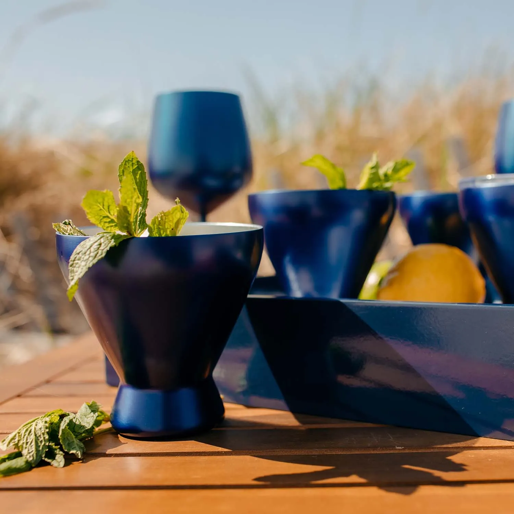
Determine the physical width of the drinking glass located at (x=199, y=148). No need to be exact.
Around 82 mm
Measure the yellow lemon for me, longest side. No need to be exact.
Around 73 mm
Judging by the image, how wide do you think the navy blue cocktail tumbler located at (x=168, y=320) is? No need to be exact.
Around 92 mm
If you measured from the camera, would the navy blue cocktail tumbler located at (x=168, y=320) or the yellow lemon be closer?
The navy blue cocktail tumbler
